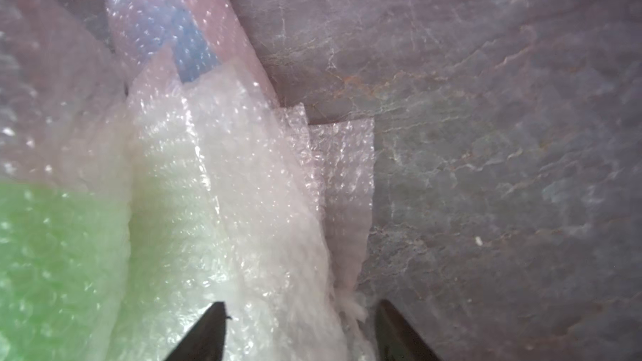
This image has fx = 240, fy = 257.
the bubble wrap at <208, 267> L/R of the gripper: left
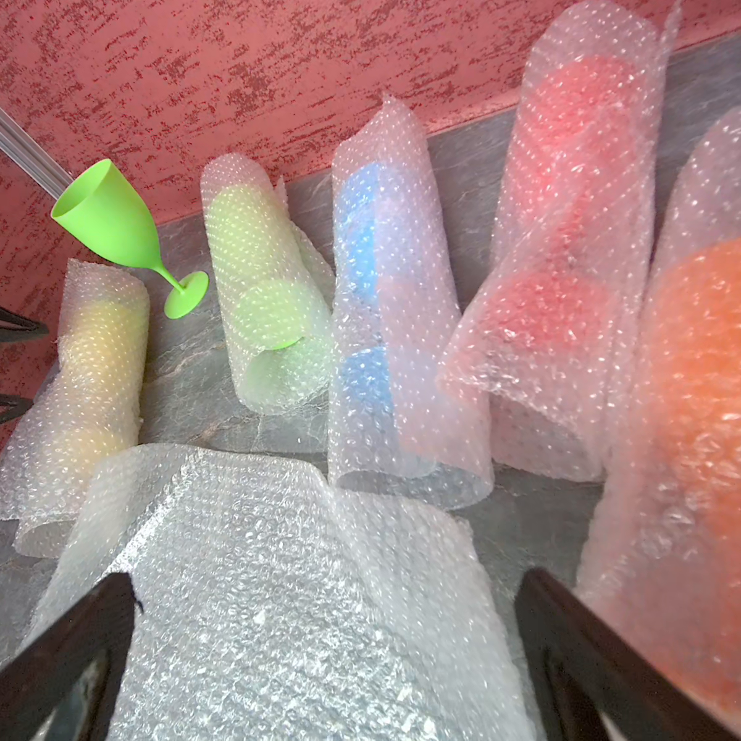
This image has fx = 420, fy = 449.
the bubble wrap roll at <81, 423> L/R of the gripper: left
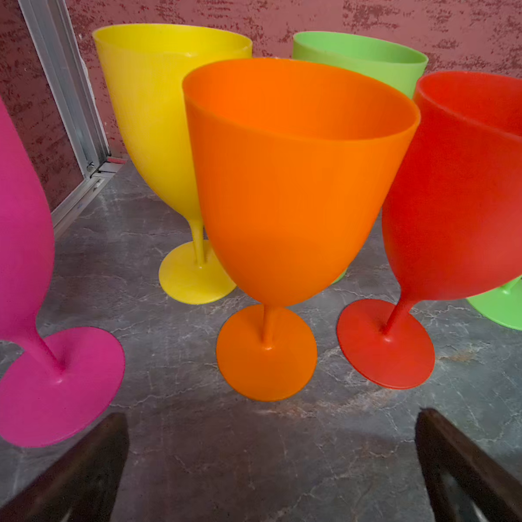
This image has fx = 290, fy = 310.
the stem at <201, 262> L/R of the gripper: left
